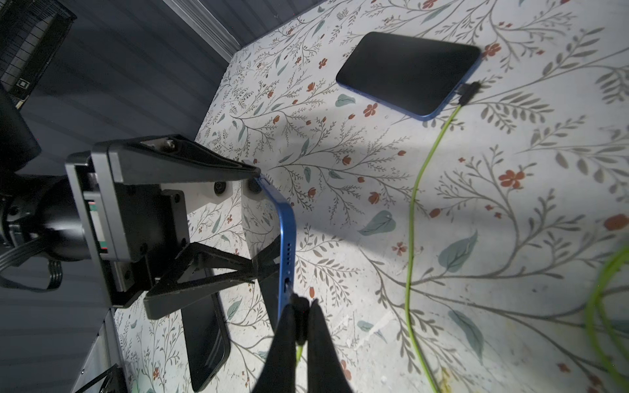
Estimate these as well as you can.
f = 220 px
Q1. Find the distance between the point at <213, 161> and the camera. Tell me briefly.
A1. That's 151 millimeters.

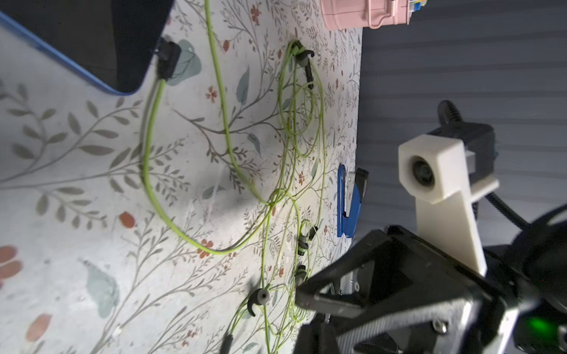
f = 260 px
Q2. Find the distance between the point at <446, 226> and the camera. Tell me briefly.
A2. That's 140 millimeters.

